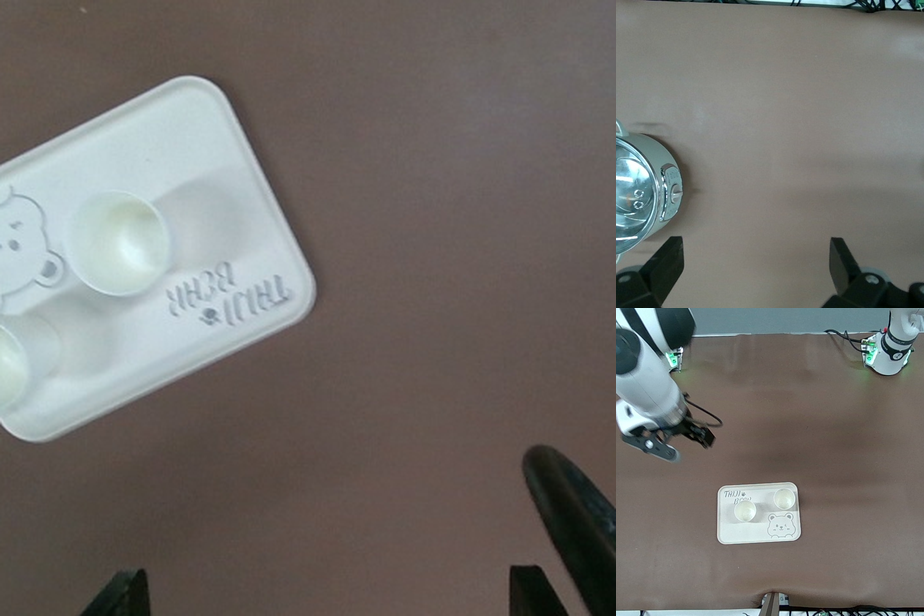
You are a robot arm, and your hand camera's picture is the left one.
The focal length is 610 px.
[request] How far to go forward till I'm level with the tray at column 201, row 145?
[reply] ~36.7 centimetres
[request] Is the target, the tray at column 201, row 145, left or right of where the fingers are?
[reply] left
